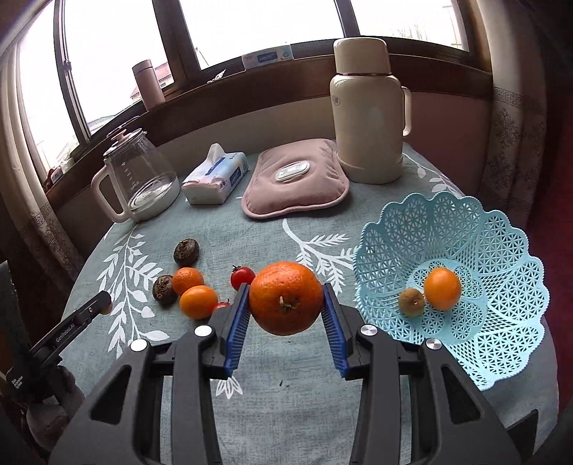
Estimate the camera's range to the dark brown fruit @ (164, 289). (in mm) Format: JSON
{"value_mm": 250}

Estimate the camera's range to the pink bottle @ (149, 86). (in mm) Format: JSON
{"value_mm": 426}

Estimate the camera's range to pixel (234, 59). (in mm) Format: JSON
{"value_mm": 511}

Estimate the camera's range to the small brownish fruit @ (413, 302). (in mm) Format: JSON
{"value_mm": 165}

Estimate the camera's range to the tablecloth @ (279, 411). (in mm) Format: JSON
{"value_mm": 142}

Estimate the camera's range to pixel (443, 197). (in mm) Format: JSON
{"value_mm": 209}

